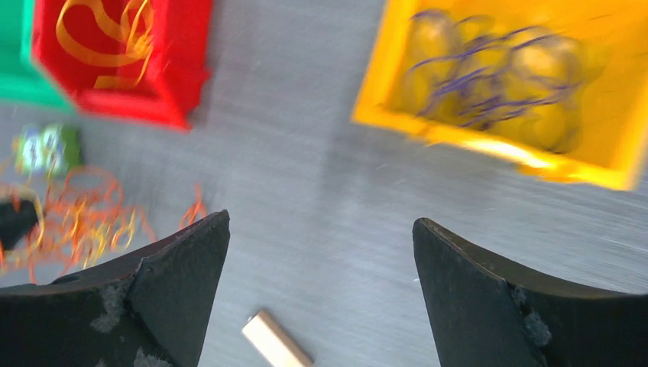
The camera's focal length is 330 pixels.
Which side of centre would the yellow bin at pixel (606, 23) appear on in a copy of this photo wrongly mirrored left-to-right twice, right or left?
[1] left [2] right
2
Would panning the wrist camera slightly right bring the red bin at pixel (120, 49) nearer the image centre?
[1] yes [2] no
2
